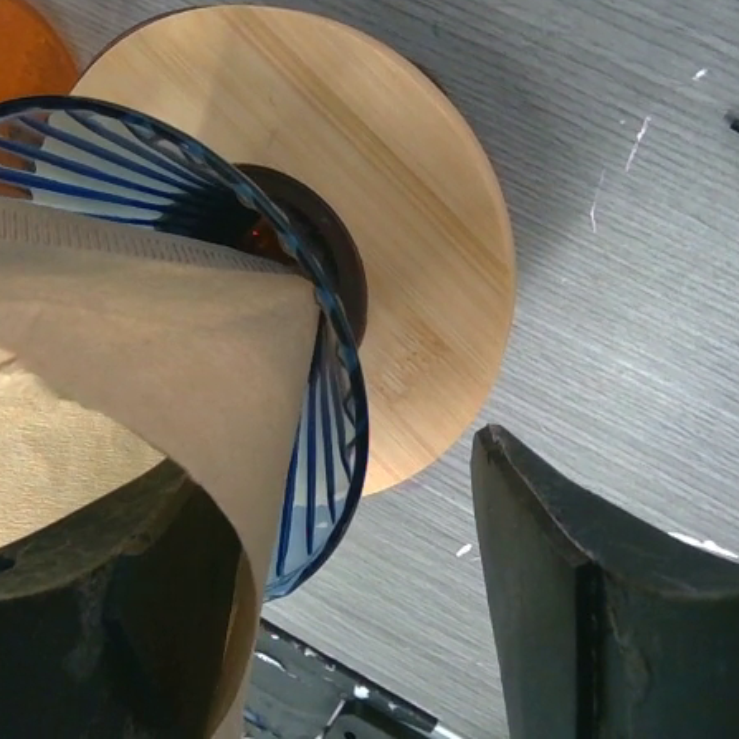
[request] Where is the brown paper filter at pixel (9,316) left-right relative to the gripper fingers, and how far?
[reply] For the brown paper filter at pixel (9,316): 4.5 centimetres left.
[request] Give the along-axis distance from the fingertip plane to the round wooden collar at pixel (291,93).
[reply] That'd be 5.3 centimetres.
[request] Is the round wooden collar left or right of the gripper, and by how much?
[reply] Around 1.4 centimetres left.
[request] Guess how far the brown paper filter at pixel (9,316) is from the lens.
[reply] Maybe 9.4 centimetres.
